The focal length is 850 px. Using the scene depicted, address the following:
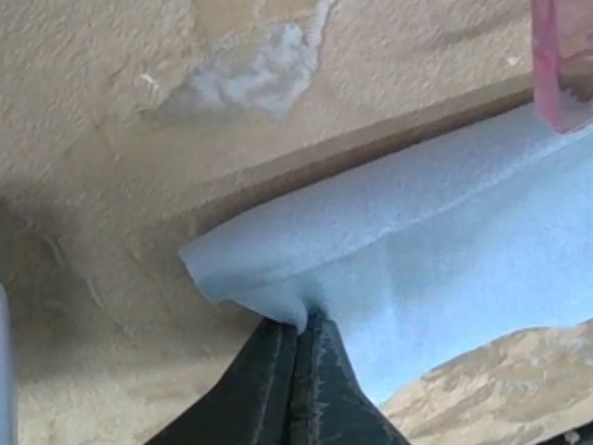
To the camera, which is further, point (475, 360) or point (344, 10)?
point (475, 360)

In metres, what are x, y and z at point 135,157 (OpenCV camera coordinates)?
(-0.021, -0.009, 0.115)

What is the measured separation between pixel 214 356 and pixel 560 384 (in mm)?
93

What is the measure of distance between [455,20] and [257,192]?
0.038m

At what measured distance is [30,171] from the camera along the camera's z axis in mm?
111

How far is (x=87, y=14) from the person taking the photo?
0.323 feet

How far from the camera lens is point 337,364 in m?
0.117

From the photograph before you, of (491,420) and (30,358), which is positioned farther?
(491,420)

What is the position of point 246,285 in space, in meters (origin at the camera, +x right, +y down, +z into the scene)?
(-0.008, 0.010, 0.132)

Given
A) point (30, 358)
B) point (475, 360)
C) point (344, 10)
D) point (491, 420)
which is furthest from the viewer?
point (491, 420)

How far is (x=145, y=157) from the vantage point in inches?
4.54

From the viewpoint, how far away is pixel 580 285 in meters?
0.167

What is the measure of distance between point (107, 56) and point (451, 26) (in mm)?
46

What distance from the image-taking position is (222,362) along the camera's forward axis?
153mm

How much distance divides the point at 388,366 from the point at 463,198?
0.043 m

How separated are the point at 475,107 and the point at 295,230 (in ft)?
0.109

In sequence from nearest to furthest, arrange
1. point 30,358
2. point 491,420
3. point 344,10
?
point 344,10 < point 30,358 < point 491,420

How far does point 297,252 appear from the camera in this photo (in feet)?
0.419

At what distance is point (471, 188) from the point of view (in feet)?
0.431

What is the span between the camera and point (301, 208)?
0.414 feet

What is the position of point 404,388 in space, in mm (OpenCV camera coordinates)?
(23, 35, 178)

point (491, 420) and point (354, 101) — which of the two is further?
point (491, 420)

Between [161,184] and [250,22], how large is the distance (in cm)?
2.7
